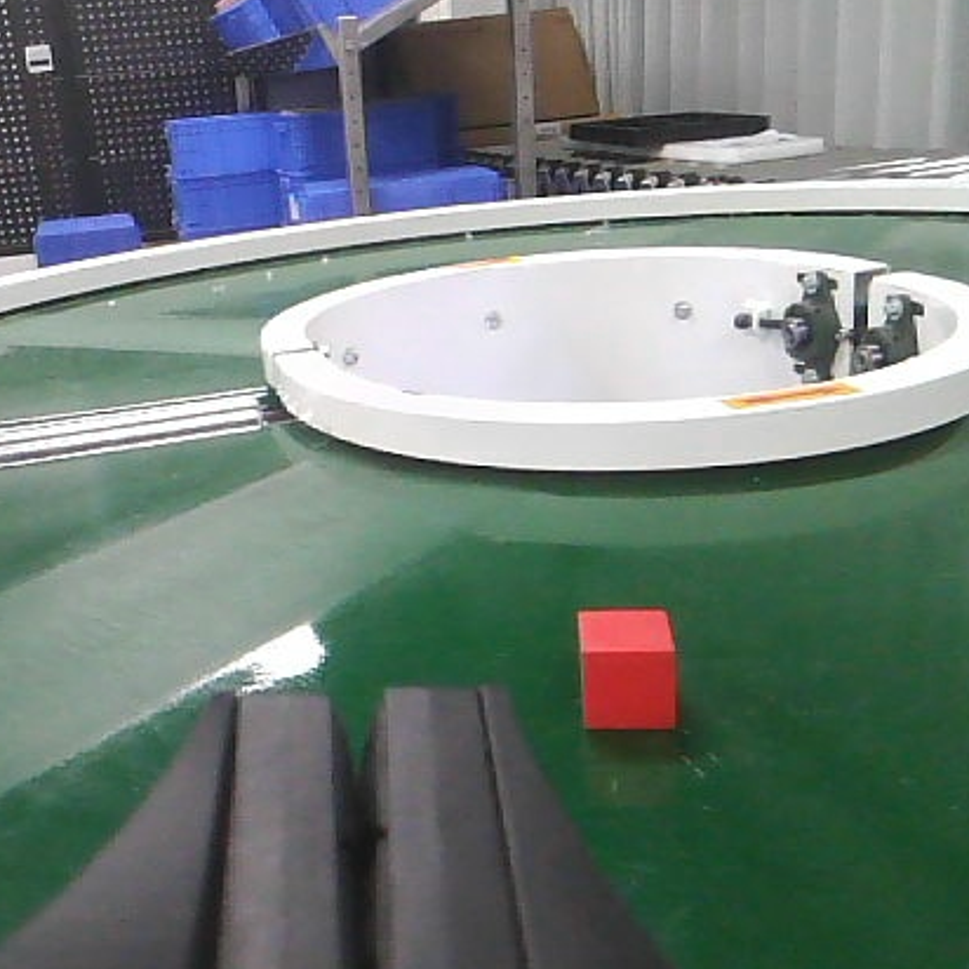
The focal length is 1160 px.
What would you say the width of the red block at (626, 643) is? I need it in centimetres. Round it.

3 centimetres

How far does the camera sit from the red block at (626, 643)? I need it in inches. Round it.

18 inches

